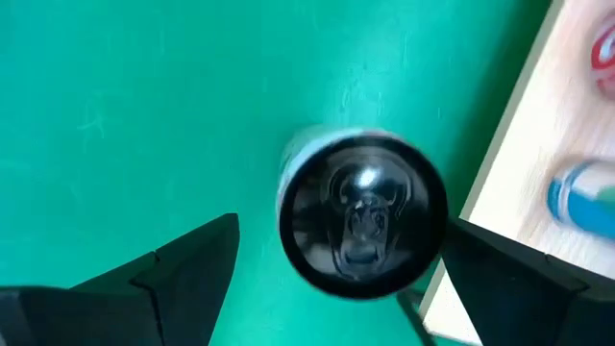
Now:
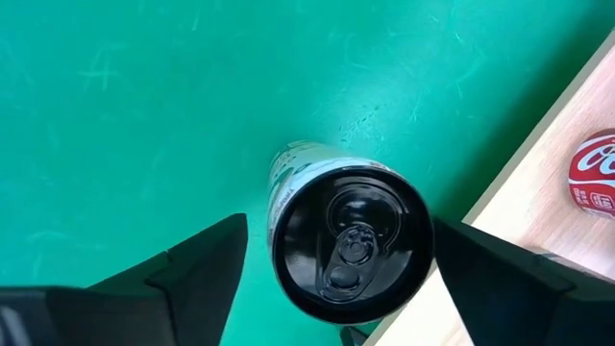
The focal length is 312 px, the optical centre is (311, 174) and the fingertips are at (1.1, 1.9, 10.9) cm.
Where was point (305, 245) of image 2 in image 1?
[313, 227]
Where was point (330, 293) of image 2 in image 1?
[349, 271]
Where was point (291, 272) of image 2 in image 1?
[306, 255]
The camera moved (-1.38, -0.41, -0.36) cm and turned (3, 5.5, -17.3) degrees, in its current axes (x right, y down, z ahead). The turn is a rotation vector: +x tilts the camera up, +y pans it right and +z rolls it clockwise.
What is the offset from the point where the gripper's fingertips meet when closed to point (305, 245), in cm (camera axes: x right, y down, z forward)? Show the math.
In image 1: (313, 227)
Lens distortion: small
With the camera's turn undone = (313, 227) rotated by (-3, -5.5, 17.3) degrees = (265, 238)
Disparity in x = 265 − 305 = -40 px
Pixels from centre = 265 − 311 = -46 px
Depth = (focal length × move right − pixels from centre × move ahead) / disparity = (312 × (-1.38) − (-46) × (-0.36)) / (-40) = (-430.56 − 16.56) / (-40) = -447.12 / (-40) = 11.2 cm
Right of the camera = (x − centre x) × depth / focal length = (305 − 311) × 11.2 / 312 = -0.2 cm
Down from the camera = (y − centre y) × depth / focal length = (245 − 174) × 11.2 / 312 = 2.5 cm
Offset = (right, down, depth) − fingertips = (-0.2, 2.5, 11.2) − (1.1, 1.9, 10.9) = (-1.3, 0.6, 0.3) cm
Is that point where the fingertips would close? yes
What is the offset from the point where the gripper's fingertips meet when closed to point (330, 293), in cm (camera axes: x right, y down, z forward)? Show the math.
In image 1: (349, 271)
Lens distortion: small
With the camera's turn undone = (349, 271) rotated by (-3, -5.5, 17.3) degrees = (286, 291)
Disparity in x = 286 − 330 = -44 px
Pixels from centre = 286 − 311 = -25 px
Depth = (focal length × move right − pixels from centre × move ahead) / disparity = (312 × (-1.38) − (-25) × (-0.36)) / (-44) = (-430.56 − 9) / (-44) = -439.56 / (-44) = 10.0 cm
Right of the camera = (x − centre x) × depth / focal length = (330 − 311) × 10.0 / 312 = 0.6 cm
Down from the camera = (y − centre y) × depth / focal length = (293 − 174) × 10.0 / 312 = 3.8 cm
Offset = (right, down, depth) − fingertips = (0.6, 3.8, 10.0) − (1.1, 1.9, 10.9) = (-0.5, 1.9, -0.9) cm
Is that point where the fingertips would close? maybe
